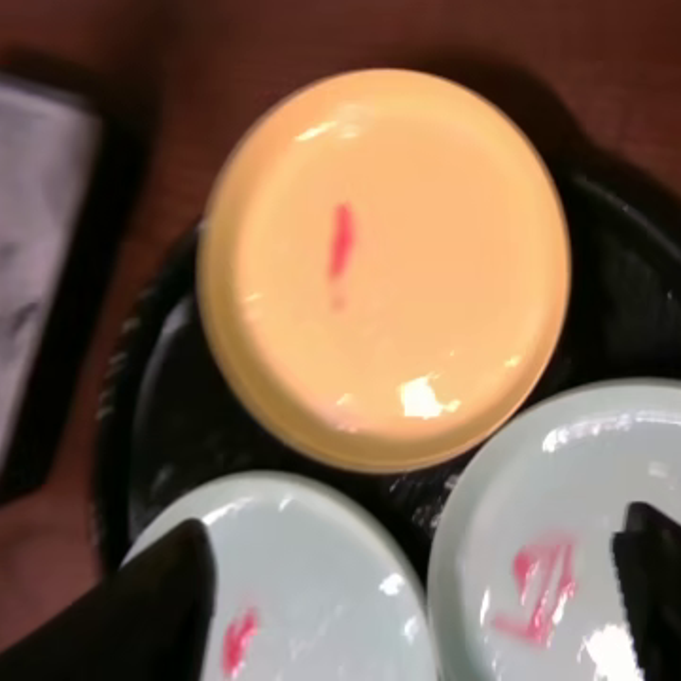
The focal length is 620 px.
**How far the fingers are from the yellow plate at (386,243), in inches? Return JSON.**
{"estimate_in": 8.6}

